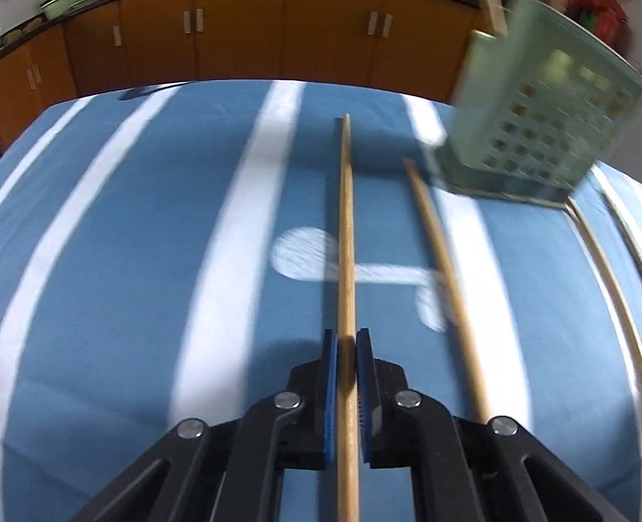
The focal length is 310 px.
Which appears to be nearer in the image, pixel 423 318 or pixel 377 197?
pixel 423 318

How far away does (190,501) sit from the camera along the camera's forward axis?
4.3cm

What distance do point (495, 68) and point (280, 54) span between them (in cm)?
122.2

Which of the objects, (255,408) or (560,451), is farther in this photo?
(560,451)

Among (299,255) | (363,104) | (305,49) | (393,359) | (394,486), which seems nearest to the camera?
(394,486)

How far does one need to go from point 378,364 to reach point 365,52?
4.282ft

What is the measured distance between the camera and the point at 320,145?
0.211m

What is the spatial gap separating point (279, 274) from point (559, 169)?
0.206m

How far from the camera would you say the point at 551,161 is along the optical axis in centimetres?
16.7

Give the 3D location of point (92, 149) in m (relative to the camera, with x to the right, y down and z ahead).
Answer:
(-0.195, -0.093, 0.200)

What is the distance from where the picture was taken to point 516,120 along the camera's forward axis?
0.145m

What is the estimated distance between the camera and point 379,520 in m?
0.085

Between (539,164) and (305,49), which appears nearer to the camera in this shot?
(539,164)

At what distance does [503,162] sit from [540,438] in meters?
0.167

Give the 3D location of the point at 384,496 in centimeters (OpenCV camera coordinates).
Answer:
(2.2, 8.8, 9.1)

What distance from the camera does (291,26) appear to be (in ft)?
3.175

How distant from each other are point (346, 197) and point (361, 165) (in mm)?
40

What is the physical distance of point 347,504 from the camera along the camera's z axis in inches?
3.41

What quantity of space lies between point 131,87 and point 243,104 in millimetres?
1408

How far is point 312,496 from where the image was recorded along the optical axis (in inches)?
3.55

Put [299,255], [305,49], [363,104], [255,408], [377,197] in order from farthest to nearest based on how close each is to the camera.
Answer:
[305,49] > [363,104] > [377,197] > [299,255] > [255,408]

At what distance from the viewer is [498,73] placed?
5.05 inches

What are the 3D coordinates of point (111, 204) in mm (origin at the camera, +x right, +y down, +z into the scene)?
(-135, -36, 165)
